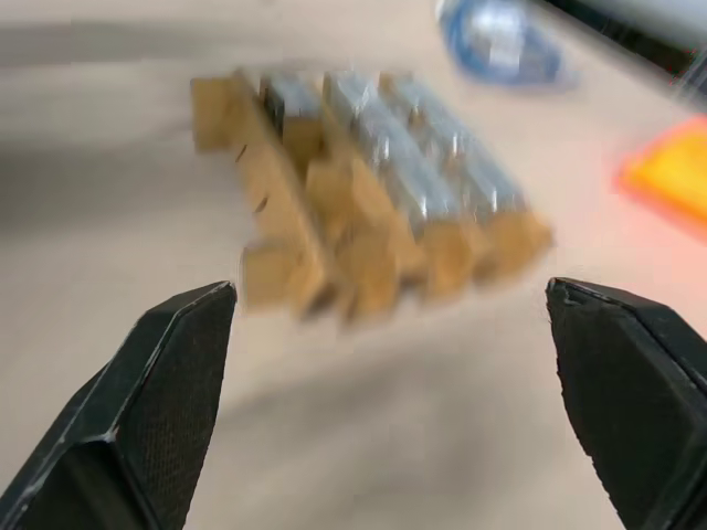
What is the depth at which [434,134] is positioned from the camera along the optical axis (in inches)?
11.15

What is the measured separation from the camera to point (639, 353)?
67 mm

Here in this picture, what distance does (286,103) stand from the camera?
0.27 metres

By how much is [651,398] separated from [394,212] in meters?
0.18

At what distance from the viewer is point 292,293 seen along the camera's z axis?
0.20 m

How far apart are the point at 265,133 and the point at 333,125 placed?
0.150ft

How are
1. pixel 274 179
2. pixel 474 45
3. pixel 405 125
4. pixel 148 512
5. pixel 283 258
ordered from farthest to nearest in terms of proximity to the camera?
pixel 474 45 > pixel 405 125 > pixel 274 179 > pixel 283 258 > pixel 148 512

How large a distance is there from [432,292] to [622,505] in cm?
14.2

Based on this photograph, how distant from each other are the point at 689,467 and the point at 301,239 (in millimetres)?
171

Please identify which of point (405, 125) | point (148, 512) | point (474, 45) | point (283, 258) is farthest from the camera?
point (474, 45)

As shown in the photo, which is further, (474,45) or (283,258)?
(474,45)

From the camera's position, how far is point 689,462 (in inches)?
2.30

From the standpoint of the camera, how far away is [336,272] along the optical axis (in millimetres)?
195

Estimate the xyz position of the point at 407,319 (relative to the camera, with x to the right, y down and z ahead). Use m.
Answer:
(0.031, 0.030, 0.234)

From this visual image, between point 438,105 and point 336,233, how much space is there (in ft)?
0.47

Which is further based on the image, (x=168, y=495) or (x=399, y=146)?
(x=399, y=146)

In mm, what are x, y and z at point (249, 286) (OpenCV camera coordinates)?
(-43, 10, 191)

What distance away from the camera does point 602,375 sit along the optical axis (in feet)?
0.25

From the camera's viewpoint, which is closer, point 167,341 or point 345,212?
point 167,341

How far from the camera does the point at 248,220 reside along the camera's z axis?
0.27m

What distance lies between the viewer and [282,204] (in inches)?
9.01

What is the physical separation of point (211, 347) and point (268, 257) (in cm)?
10.3

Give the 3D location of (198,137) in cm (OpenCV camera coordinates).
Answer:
(-9.6, -8.2, 27.9)
